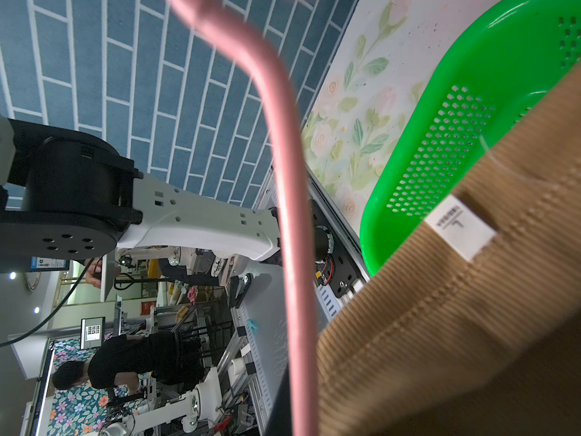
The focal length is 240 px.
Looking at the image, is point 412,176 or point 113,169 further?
point 412,176

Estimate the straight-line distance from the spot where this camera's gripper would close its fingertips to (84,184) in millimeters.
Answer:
202

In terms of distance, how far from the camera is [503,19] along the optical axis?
19.4 centimetres

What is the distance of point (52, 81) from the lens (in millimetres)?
420

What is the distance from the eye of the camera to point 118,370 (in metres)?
1.972

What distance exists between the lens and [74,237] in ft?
0.643

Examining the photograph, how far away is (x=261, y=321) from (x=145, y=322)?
2.303 metres

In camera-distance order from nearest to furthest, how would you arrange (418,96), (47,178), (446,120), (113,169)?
(47,178)
(113,169)
(446,120)
(418,96)

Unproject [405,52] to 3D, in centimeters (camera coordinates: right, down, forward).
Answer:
(17.5, -23.4, 37.4)

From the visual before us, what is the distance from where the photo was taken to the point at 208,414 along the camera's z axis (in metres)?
0.815

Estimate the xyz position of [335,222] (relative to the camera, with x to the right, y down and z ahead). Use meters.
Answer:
(0.088, 0.008, 0.471)

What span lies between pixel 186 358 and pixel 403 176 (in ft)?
8.799

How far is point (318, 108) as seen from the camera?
54.1 cm

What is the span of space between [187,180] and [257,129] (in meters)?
0.210

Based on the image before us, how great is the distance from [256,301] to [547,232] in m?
0.718

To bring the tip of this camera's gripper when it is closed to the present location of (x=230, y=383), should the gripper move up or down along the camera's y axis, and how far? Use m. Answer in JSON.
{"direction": "down", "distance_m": 0.456}

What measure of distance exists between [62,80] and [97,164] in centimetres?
35.6

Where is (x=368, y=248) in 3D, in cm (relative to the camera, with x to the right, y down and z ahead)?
(9.3, 3.4, 28.8)

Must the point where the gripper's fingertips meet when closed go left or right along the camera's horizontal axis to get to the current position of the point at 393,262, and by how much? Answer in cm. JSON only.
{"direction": "right", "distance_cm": 2.9}

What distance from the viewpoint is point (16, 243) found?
7.61 inches

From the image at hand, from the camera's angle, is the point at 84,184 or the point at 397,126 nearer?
the point at 84,184

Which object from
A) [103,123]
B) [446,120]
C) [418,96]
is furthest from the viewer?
[103,123]

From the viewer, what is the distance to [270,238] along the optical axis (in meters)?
0.351

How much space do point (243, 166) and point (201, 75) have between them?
0.221 meters

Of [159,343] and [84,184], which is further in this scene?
[159,343]

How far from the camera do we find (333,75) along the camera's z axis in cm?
50.5

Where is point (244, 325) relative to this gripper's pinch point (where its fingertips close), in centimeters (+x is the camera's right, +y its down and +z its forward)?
(-14.7, 26.4, 67.8)
